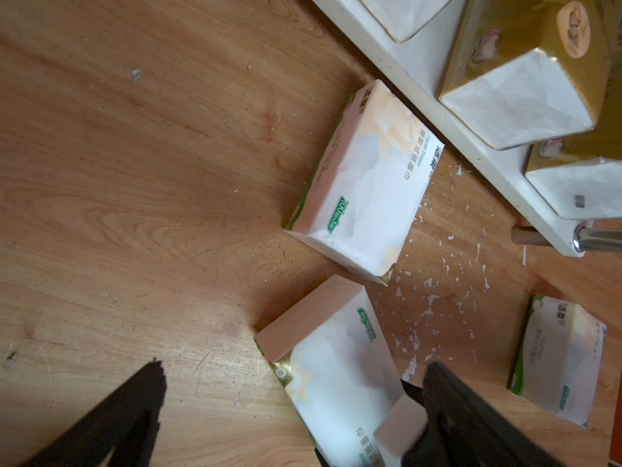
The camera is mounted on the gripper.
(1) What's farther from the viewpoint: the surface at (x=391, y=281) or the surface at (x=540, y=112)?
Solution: The surface at (x=391, y=281)
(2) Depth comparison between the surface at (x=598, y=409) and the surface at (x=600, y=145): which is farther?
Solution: The surface at (x=598, y=409)
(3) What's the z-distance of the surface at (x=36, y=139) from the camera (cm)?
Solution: About 15.4 centimeters
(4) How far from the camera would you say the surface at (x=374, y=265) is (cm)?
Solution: About 21.3 centimeters
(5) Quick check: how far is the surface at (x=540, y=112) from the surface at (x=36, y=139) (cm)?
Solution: About 34.5 centimeters
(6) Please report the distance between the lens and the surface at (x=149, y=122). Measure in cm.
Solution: About 18.3 centimeters
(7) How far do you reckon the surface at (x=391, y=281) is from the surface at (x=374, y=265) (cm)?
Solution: About 9.2 centimeters
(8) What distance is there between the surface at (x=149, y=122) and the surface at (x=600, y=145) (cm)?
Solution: About 36.2 centimeters
